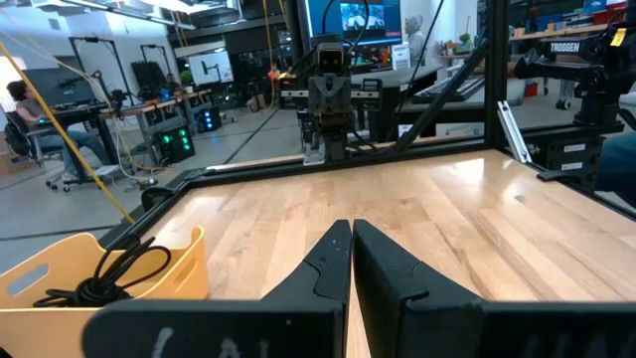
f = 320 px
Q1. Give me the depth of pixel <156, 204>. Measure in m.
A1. about 0.664 m

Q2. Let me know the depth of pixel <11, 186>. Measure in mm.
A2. about 4685 mm

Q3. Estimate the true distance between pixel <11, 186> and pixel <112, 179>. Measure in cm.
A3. about 197.8 cm

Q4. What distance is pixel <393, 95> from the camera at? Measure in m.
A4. about 1.025 m

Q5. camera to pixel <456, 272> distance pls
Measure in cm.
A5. about 35.4 cm

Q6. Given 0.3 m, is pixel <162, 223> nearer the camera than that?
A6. no

